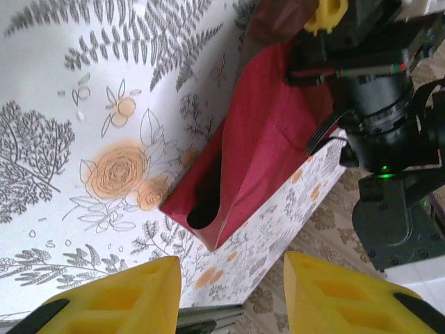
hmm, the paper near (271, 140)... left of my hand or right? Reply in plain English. I'd say right.
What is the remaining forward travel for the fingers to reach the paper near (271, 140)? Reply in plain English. 163mm forward.
